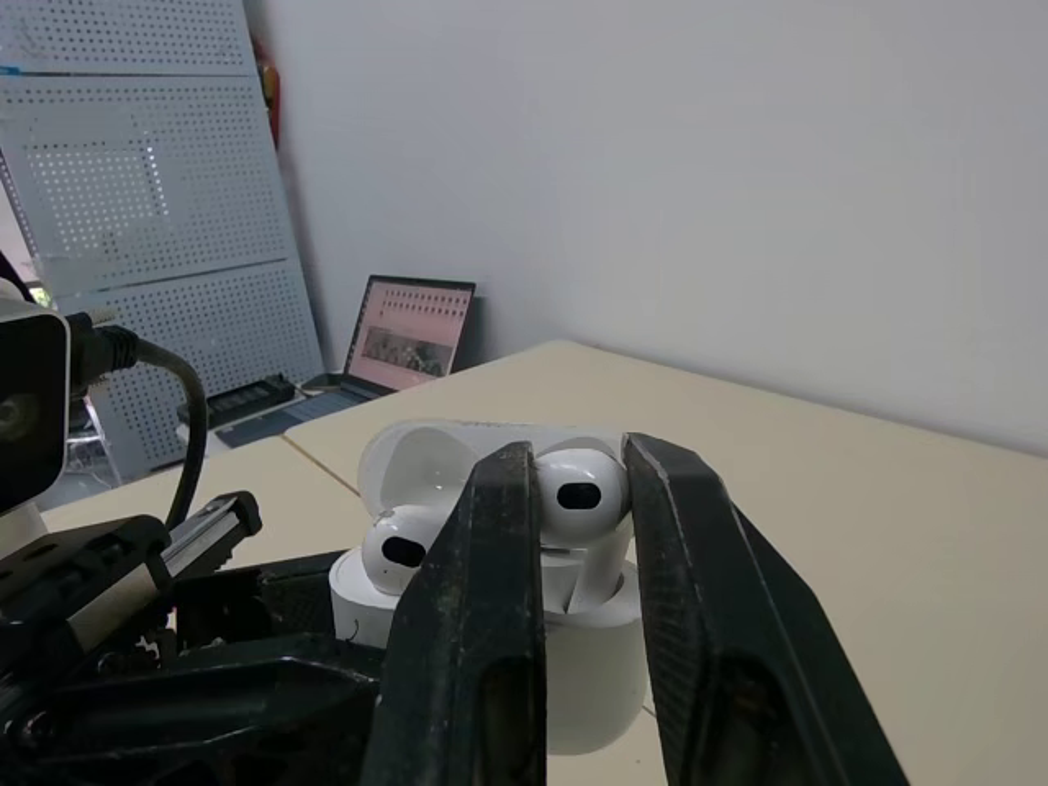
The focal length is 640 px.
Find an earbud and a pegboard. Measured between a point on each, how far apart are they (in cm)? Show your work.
Earbud: at (583, 487), depth ≈ 9.2 cm
Pegboard: at (49, 36), depth ≈ 101.5 cm
Difference in the image plane ≈ 97.6 cm
Depth difference = 101.5 - 9.2 = 92.3 cm
Total distance = √(difference in the image plane² + depth difference²) = √(97.6² + 92.3²) = 134.3 cm
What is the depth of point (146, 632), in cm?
13.1
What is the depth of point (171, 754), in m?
0.092
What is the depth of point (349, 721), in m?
0.093
